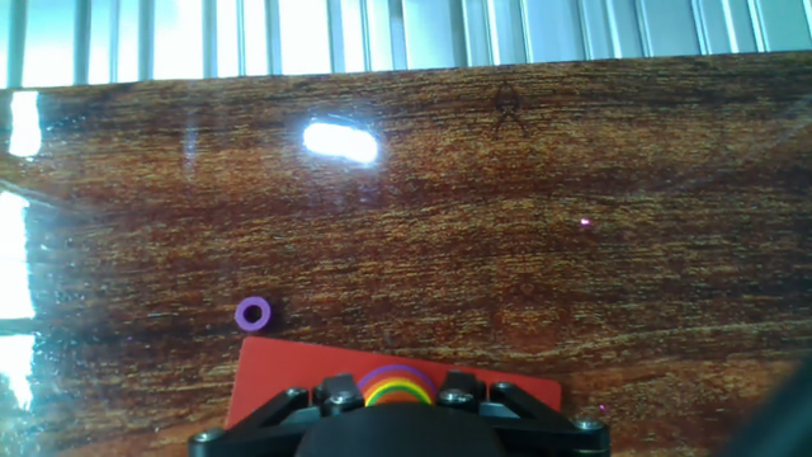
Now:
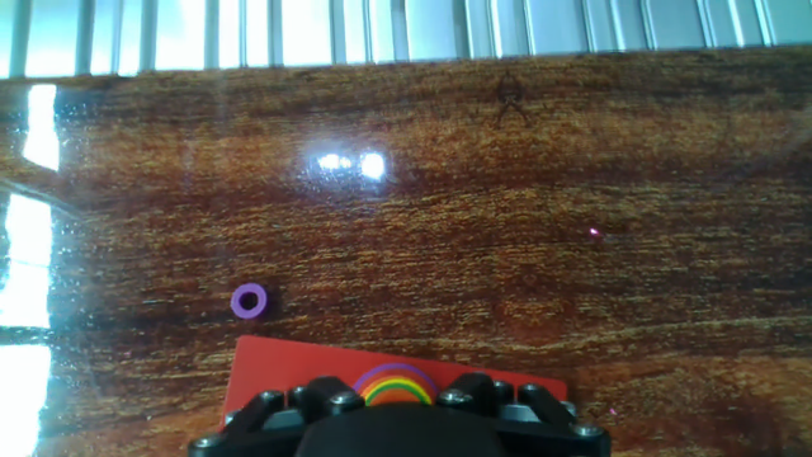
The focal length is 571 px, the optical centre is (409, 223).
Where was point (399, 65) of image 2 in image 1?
[397, 74]
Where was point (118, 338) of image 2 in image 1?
[124, 351]
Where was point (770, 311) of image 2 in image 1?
[758, 317]
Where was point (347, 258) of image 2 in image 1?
[348, 269]
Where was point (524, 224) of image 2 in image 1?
[522, 233]
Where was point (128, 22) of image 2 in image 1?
[124, 31]
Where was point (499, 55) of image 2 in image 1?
[496, 63]
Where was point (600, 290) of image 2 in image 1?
[595, 297]
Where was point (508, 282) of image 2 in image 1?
[506, 291]
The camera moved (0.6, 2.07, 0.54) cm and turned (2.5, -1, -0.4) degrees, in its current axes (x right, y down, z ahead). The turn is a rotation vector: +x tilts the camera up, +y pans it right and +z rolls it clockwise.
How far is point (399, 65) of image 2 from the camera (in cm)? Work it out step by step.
Match in image 1: (397, 74)
Lens distortion: small
With the camera's turn undone = (397, 74) rotated by (-2.5, 1, 0.4) degrees = (408, 100)
Disparity in y = 100 − 65 = 35 px
Pixels from centre = 100 − 223 = -123 px
Depth = (focal length × move down − pixels from centre × move ahead) / disparity = (571 × 2.07 − (-123) × 0.54) / 35 = (1181.97 − (-66.42)) / 35 = 1248.39 / 35 = 35.7 cm
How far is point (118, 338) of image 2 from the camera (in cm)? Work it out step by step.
Match in image 1: (124, 351)
Lens distortion: small
With the camera's turn undone = (124, 351) rotated by (-2.5, 1, 0.4) degrees = (132, 374)
Disparity in y = 374 − 338 = 36 px
Pixels from centre = 374 − 223 = 151 px
Depth = (focal length × move down − pixels from centre × move ahead) / disparity = (571 × 2.07 − 151 × 0.54) / 36 = (1181.97 − 81.54) / 36 = 1100.43 / 36 = 30.6 cm
